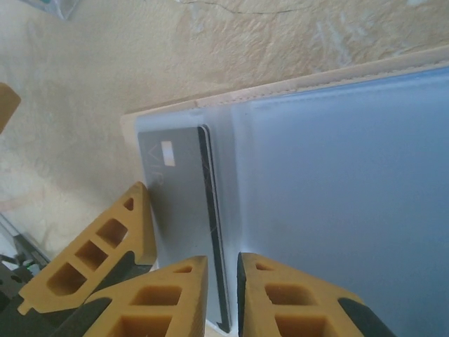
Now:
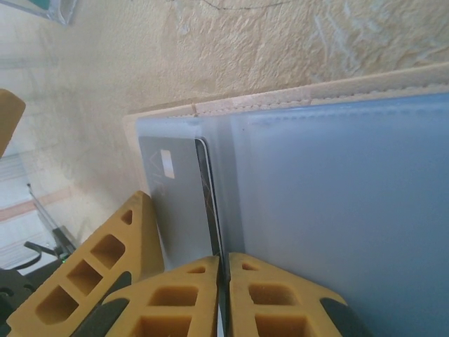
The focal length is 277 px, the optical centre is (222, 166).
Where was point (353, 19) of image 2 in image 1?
[347, 25]
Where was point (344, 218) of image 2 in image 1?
[337, 180]
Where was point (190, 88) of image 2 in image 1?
[199, 79]
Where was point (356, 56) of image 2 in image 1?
[348, 53]
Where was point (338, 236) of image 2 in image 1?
[332, 196]
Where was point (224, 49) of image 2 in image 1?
[236, 46]
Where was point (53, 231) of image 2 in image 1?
[14, 237]
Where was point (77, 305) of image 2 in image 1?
[85, 279]
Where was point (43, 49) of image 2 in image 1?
[30, 43]
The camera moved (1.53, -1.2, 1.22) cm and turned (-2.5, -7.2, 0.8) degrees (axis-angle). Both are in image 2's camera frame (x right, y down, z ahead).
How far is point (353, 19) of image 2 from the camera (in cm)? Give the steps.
Same point in image 1: (347, 25)
Lens distortion: small
Corrected for the turn = (347, 25) rotated by (2.5, 7.2, -0.8) degrees = (393, -3)
Parallax in x = 393 - 353 = 40 px
Pixels from centre = 393 - 222 = 171 px
Depth = (focal length * move right - pixels from centre * move ahead) / parallax = (277 * 1.53 - 171 * 1.22) / 40 = (423.81 - 208.62) / 40 = 215.19 / 40 = 5.4 cm
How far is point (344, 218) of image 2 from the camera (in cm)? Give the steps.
Same point in image 1: (337, 180)
Lens distortion: small
Corrected for the turn = (337, 180) rotated by (2.5, 7.2, -0.8) degrees = (380, 166)
Parallax in y = 166 - 218 = -52 px
Pixels from centre = 166 - 166 = 0 px
Depth = (focal length * move down - pixels from centre * move ahead) / parallax = (277 * (-1.2) - 0 * 1.22) / (-52) = (-332.4 - 0) / (-52) = -332.4 / (-52) = 6.4 cm
